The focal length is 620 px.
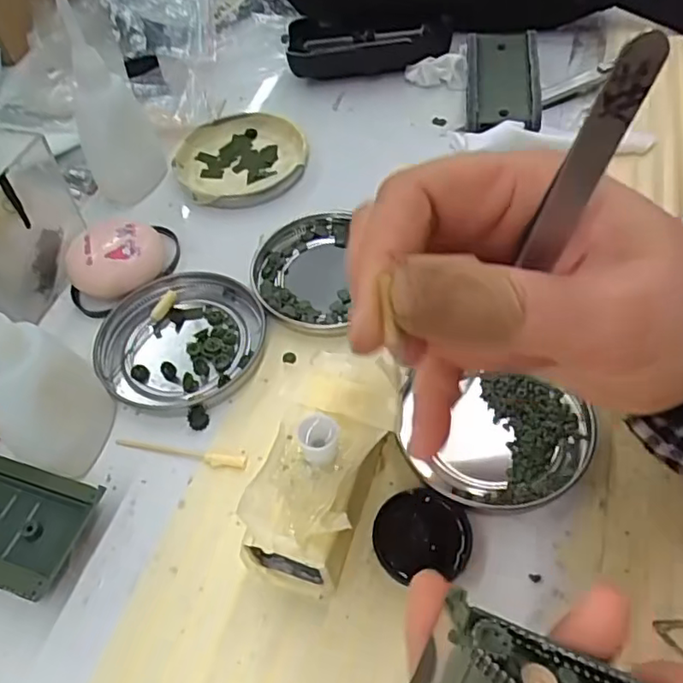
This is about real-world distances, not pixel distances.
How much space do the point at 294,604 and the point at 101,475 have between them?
0.100 metres

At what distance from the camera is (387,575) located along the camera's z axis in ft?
0.747

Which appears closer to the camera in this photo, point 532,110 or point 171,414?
point 171,414

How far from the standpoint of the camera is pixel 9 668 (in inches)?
8.66

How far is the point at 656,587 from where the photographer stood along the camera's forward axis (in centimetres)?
22.0

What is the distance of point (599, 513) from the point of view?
24.0 centimetres

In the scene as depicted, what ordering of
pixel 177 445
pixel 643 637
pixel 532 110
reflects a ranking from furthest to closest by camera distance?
pixel 532 110
pixel 177 445
pixel 643 637

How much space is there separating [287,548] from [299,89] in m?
0.331

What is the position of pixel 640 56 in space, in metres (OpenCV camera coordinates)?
(0.060, -0.057, 0.125)

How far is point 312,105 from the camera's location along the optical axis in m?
0.420

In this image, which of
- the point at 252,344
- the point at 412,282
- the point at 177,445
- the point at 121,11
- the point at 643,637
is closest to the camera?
the point at 412,282

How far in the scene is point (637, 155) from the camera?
0.353m

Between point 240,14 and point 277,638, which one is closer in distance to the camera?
point 277,638

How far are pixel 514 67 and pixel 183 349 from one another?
0.271 metres

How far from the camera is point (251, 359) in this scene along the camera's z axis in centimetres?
29.3

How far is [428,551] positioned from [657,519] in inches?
3.48

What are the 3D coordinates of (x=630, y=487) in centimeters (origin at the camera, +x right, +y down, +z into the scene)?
(11.3, 5.7, 24.4)

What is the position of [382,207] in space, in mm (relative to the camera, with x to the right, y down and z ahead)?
(10, -33, 155)

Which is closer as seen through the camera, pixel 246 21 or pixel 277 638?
pixel 277 638

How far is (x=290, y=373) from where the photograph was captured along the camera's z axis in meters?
0.249

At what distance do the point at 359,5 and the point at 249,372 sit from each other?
0.335 metres

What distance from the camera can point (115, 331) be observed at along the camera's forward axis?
30.2 cm

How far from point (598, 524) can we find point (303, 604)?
11.5 centimetres
